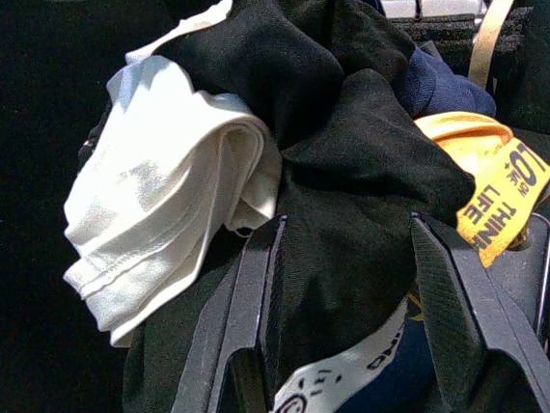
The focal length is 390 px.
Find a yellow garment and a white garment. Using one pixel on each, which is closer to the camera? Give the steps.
Yellow garment: pixel (511, 176), depth: about 21.0 cm
White garment: pixel (183, 164), depth: about 13.9 cm
Compare the depths: 13.9 < 21.0
Closer to the camera: white garment
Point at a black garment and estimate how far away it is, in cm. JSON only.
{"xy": [307, 53], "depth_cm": 13.0}
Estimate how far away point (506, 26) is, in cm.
32.3
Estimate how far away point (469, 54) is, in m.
0.34
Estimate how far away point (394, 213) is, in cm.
11.7
